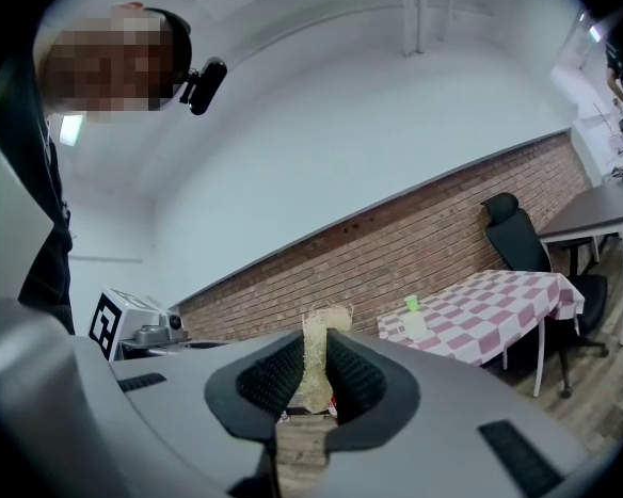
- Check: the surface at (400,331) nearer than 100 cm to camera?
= yes
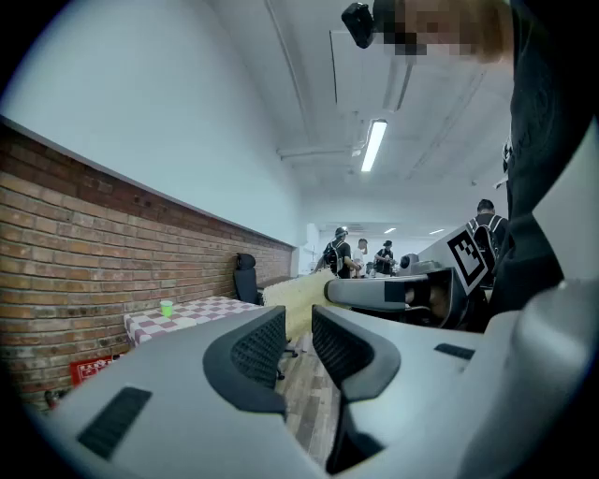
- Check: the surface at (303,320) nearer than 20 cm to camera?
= yes
